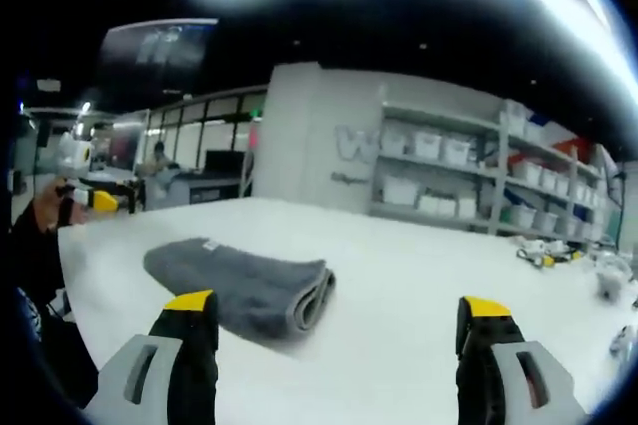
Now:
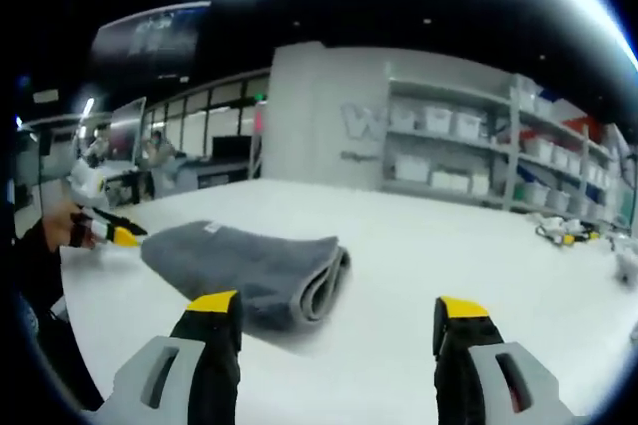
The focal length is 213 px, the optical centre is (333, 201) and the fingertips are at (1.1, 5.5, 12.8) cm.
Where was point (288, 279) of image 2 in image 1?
[282, 294]
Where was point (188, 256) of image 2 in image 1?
[191, 271]
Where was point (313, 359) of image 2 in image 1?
[304, 364]
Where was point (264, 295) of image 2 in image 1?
[261, 307]
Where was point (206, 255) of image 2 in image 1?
[207, 270]
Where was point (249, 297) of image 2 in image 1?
[247, 308]
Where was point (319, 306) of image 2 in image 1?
[308, 319]
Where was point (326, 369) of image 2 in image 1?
[314, 370]
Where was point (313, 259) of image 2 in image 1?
[303, 278]
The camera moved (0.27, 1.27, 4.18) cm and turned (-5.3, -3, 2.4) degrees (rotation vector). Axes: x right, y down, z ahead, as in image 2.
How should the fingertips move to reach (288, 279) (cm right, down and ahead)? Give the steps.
In image 1: (282, 294)
Lens distortion: too large to triangulate
Estimated depth ≈ 23.9 cm
Right of the camera ≈ -5.4 cm
Down from the camera ≈ 9.3 cm
From the fingertips = (right, down, depth) - fingertips = (-5.4, 9.3, 23.9) - (1.1, 5.5, 12.8) = (-6.5, 3.8, 11.1) cm
Between the fingers? no
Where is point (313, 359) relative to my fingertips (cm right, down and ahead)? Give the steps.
In image 1: (304, 364)
Lens distortion: too large to triangulate
Estimated depth ≈ 15.6 cm
Right of the camera ≈ -1.9 cm
Down from the camera ≈ 14.5 cm
From the fingertips = (right, down, depth) - fingertips = (-1.9, 14.5, 15.6) - (1.1, 5.5, 12.8) = (-3.0, 9.0, 2.8) cm
Between the fingers? no
